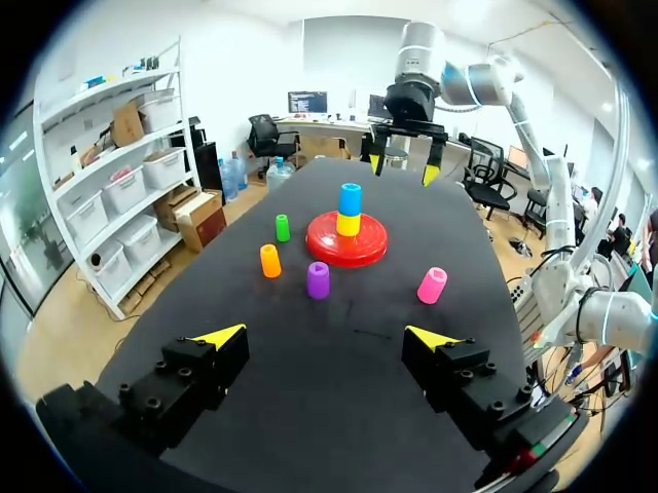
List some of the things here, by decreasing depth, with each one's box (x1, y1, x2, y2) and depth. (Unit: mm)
- black office chair: [247, 114, 299, 159]; 2224 mm
- black office chair: [463, 138, 517, 220]; 1895 mm
- cardboard box: [174, 192, 226, 253]; 1343 mm
- cardboard box: [154, 185, 200, 232]; 1327 mm
- white storage bin: [144, 148, 185, 189]; 1061 mm
- red round plate: [306, 211, 388, 267]; 428 mm
- orange plastic cup: [260, 243, 282, 278]; 359 mm
- pink plastic cup: [417, 267, 447, 304]; 323 mm
- purple plastic cup: [307, 262, 330, 300]; 323 mm

